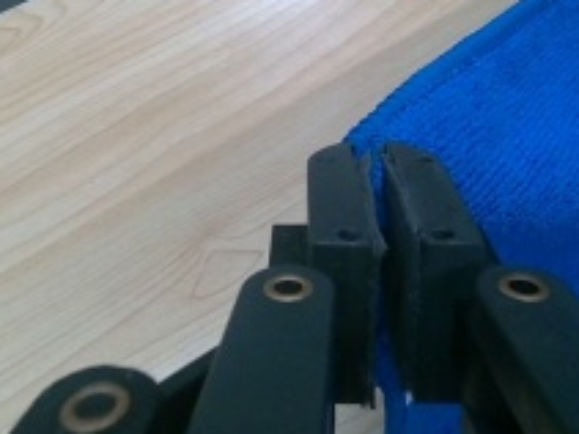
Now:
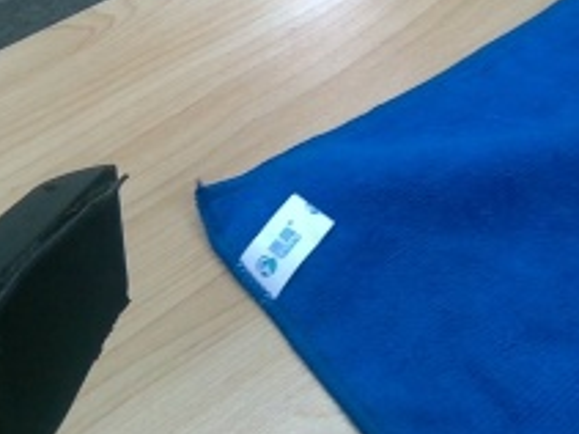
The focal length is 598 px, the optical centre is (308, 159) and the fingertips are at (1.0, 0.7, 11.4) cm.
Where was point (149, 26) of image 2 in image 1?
[80, 29]
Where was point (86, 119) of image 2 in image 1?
[5, 134]
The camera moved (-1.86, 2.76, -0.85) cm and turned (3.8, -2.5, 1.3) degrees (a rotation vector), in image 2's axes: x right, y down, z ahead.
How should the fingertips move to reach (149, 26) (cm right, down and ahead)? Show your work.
Same point in image 1: (80, 29)
Lens distortion: small
With the camera's turn undone = (80, 29) rotated by (-3.8, 2.5, -1.3) degrees = (110, 76)
Shift in y = 76 - 26 = 50 px
Pixels from centre = 76 - 159 = -83 px
Depth = (focal length × move down - pixels from centre × move ahead) / shift = (598 × 2.76 - (-83) × (-0.85)) / 50 = (1650.48 - 70.55) / 50 = 1579.93 / 50 = 31.6 cm
Right of the camera = (x - centre x) × depth / focal length = (149 - 308) × 31.6 / 598 = -8.4 cm
Down from the camera = (y - centre y) × depth / focal length = (26 - 159) × 31.6 / 598 = -7.0 cm
Offset = (right, down, depth) - fingertips = (-8.4, -7.0, 31.6) - (1.0, 0.7, 11.4) = (-9.4, -7.7, 20.2) cm
Between the fingers? no
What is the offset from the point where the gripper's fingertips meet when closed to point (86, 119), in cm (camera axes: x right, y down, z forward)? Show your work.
Same point in image 1: (5, 134)
Lens distortion: small
With the camera's turn undone = (5, 134) rotated by (-3.8, 2.5, -1.3) degrees = (37, 180)
Shift in y = 180 - 119 = 61 px
Pixels from centre = 180 - 159 = 21 px
Depth = (focal length × move down - pixels from centre × move ahead) / shift = (598 × 2.76 - 21 × (-0.85)) / 61 = (1650.48 - (-17.85)) / 61 = 1668.33 / 61 = 27.3 cm
Right of the camera = (x - centre x) × depth / focal length = (86 - 308) × 27.3 / 598 = -10.1 cm
Down from the camera = (y - centre y) × depth / focal length = (119 - 159) × 27.3 / 598 = -1.8 cm
Offset = (right, down, depth) - fingertips = (-10.1, -1.8, 27.3) - (1.0, 0.7, 11.4) = (-11.1, -2.5, 15.9) cm
Between the fingers? no
